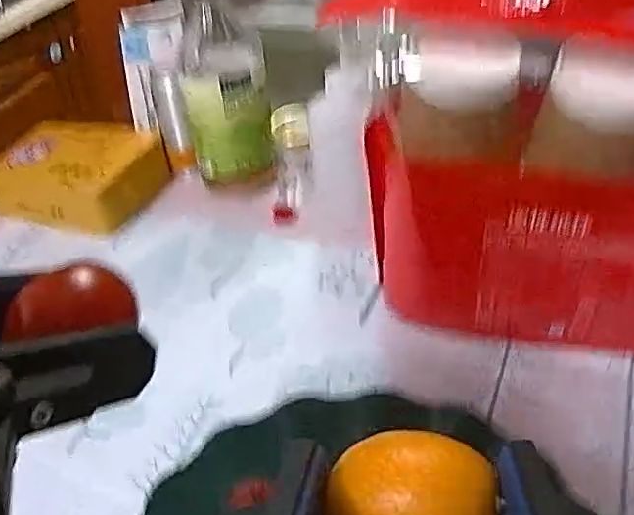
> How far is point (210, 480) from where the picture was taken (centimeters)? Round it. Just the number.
30
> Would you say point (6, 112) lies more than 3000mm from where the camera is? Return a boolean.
false
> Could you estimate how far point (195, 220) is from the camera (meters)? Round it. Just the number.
0.52
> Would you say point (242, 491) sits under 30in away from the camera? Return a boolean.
true
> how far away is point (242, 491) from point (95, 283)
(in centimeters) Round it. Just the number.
18
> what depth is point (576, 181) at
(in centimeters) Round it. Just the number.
26
